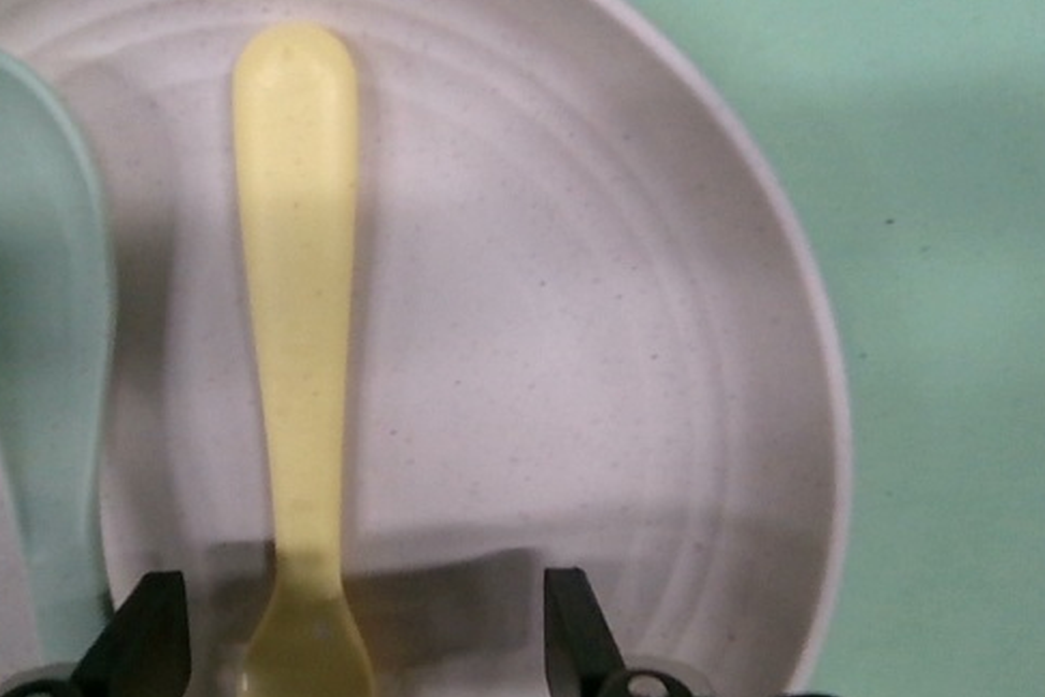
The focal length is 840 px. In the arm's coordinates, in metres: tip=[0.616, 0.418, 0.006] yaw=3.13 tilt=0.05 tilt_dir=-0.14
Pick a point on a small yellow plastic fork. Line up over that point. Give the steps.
Small yellow plastic fork: pixel (308, 693)
Spot straight below the gripper: (365, 601)
Error right in the image ≈ -0.009 m
Error up in the image ≈ -0.013 m
Image right, in the arm's axes = (cos(yaw), sin(yaw)) = (cos(3.13), sin(3.13)) = (-1.000, 0.012)
Image up, in the arm's axes = (-sin(yaw), cos(yaw)) = (-0.012, -1.000)
Move = error right × image right + error up × image up = -0.009 × (-1.000, 0.012) + (-0.013) × (-0.012, -1.000) = (0.009, 0.013) m
New position = tip + move = (0.616, 0.418) + (0.009, 0.013) = (0.625, 0.431) m
Distance to move = √(0.009² + 0.013²) = 0.016 m
Already lined up (within 0.02 m)? 0.016 < 0.02, so yes
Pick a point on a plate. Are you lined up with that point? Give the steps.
Plate: pixel (598, 379)
Spot straight below the gripper: (365, 601)
Error right in the image ≈ 0.045 m
Error up in the image ≈ 0.044 m
Image right, in the arm's axes = (cos(yaw), sin(yaw)) = (cos(3.13), sin(3.13)) = (-1.000, 0.012)
Image up, in the arm's axes = (-sin(yaw), cos(yaw)) = (-0.012, -1.000)
Move = error right × image right + error up × image up = 0.045 × (-1.000, 0.012) + 0.044 × (-0.012, -1.000) = (-0.046, -0.043) m
New position = tip + move = (0.616, 0.418) + (-0.046, -0.043) = (0.570, 0.375) m
Distance to move = √((-0.046)² + (-0.043)²) = 0.063 m
Lined up (within 0.02 m)? 0.063 ≥ 0.02, so no
